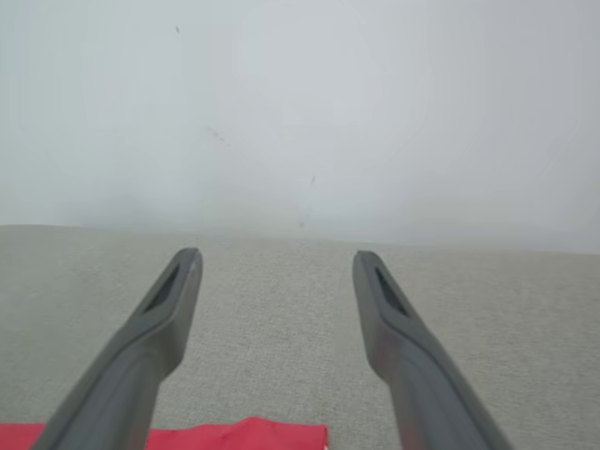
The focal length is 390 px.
depth order the spot at [225, 379] vs the spot at [297, 448] - farther = the spot at [225, 379]
far object the spot at [489, 321] vs the spot at [414, 141] = the spot at [414, 141]
the spot at [67, 241] depth (from camera) = 21.5 inches
closer one (the spot at [286, 103], the spot at [355, 361]) = the spot at [355, 361]
